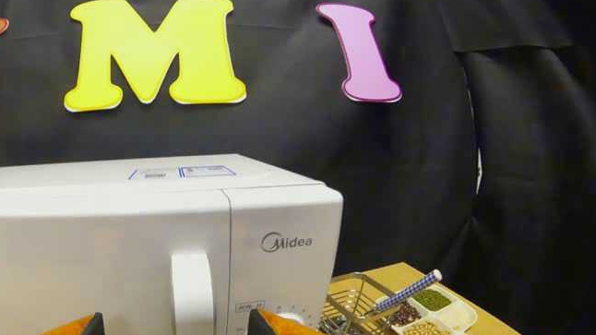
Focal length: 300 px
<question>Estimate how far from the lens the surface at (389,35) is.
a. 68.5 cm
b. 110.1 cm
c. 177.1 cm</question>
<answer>a</answer>
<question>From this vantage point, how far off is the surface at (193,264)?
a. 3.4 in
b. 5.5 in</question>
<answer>b</answer>
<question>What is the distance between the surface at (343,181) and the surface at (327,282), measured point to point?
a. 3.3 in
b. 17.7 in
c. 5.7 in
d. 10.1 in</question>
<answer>b</answer>
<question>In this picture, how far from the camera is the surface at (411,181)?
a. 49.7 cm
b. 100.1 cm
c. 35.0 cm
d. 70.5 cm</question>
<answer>d</answer>
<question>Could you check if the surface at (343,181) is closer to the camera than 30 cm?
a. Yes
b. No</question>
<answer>b</answer>
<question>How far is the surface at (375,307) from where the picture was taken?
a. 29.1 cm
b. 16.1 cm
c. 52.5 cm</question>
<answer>a</answer>
